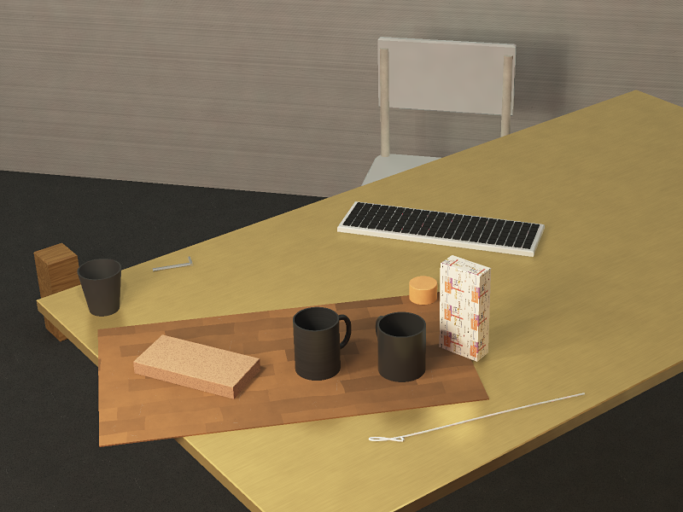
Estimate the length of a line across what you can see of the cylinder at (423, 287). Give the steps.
True span: about 5.7 cm
Edge pixels: (423, 276), (423, 304)
Apparent span = 304 - 276 = 28 px
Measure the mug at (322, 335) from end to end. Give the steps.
True span: about 13.3 cm
Edge pixels: (322, 307), (322, 380)
Apparent span = 380 - 307 = 73 px
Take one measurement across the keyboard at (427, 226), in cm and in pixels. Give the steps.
True span: about 43.2 cm
Edge pixels: (345, 216), (539, 240)
Apparent span = sqrt((539 - 345)^2 + (240 - 216)^2) = 195 px
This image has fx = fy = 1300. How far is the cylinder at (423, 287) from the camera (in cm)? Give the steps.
Depth = focal length * true span / apparent span = 1300 * 5.7 / 28 = 264.6 cm
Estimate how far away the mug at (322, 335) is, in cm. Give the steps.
Depth = focal length * true span / apparent span = 1300 * 13.3 / 73 = 236.8 cm
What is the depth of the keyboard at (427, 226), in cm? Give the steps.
Depth = focal length * true span / apparent span = 1300 * 43.2 / 195 = 288.0 cm
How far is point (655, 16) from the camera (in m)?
4.326
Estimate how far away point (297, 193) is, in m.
4.967
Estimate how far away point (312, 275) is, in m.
2.704
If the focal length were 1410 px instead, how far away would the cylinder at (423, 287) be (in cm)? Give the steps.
Depth = focal length * true span / apparent span = 1410 * 5.7 / 28 = 287.0 cm
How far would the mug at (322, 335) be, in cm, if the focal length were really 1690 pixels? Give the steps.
Depth = focal length * true span / apparent span = 1690 * 13.3 / 73 = 307.9 cm
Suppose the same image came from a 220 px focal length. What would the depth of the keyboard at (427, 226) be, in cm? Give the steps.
Depth = focal length * true span / apparent span = 220 * 43.2 / 195 = 48.7 cm
